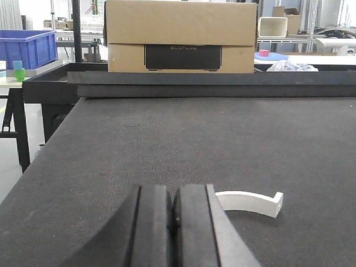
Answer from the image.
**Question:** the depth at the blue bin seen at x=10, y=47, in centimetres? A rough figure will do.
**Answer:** 139

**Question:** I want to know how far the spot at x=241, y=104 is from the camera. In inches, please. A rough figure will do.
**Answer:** 36

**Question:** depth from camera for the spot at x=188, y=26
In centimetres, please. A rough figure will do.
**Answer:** 94

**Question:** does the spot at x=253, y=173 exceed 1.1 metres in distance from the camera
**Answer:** nope

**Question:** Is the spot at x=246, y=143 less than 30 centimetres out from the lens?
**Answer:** nope

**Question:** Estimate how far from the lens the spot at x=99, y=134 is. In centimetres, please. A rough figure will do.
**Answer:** 67

